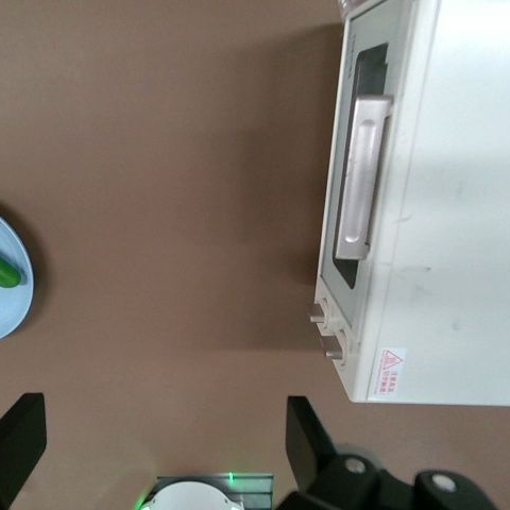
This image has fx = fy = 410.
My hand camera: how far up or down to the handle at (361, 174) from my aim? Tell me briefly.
It's 3.7 inches up.

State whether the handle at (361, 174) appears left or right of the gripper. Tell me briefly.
My answer: right.

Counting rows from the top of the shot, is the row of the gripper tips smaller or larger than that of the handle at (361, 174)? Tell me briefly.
The row number is larger for the gripper tips.

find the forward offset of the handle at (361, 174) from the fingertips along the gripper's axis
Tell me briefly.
About 7.4 inches, forward only.

